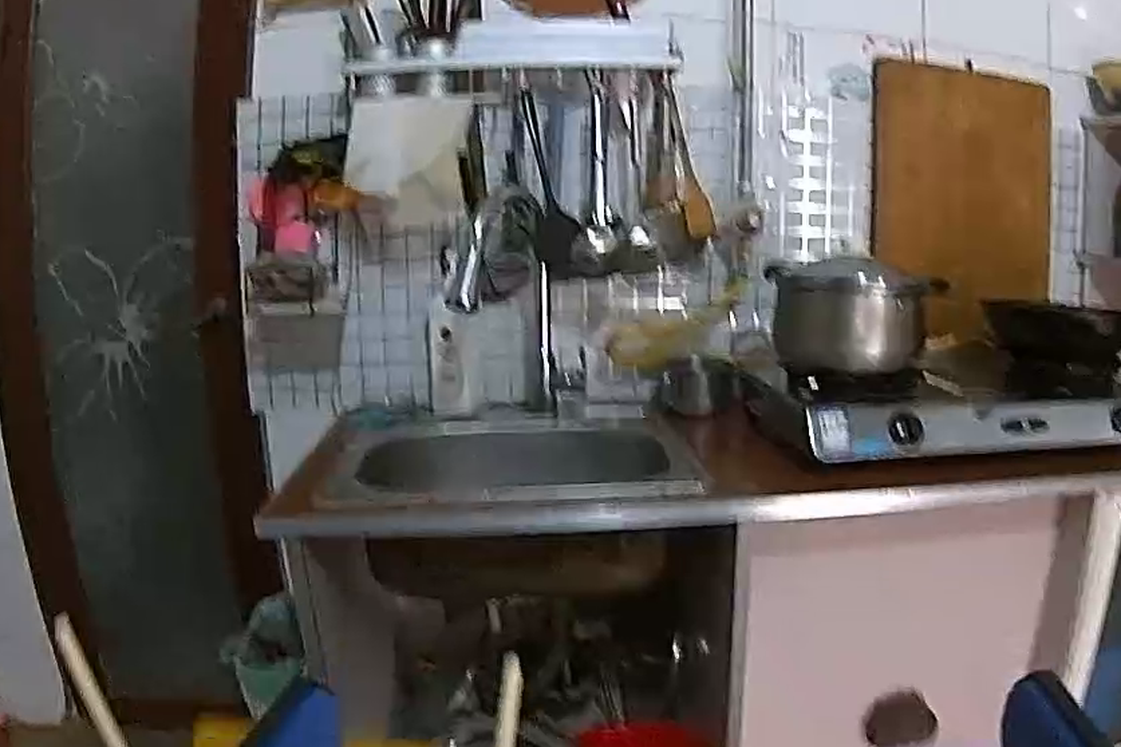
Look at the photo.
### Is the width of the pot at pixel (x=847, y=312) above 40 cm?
no

